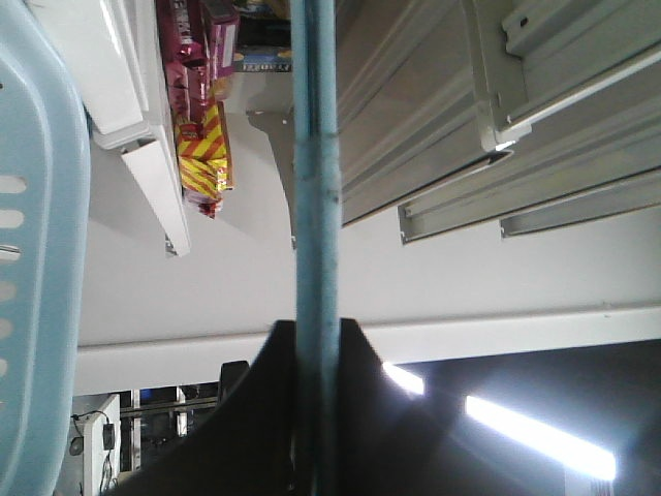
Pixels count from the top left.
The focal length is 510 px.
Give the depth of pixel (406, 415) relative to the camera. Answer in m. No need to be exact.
approx. 0.07 m
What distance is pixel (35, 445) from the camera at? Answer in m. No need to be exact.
approx. 0.23 m
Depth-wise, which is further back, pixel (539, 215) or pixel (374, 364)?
pixel (539, 215)
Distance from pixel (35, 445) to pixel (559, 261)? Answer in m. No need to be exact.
approx. 1.64 m
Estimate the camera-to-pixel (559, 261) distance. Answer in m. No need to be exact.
approx. 1.61 m
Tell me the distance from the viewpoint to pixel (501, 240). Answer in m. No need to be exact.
approx. 1.56 m
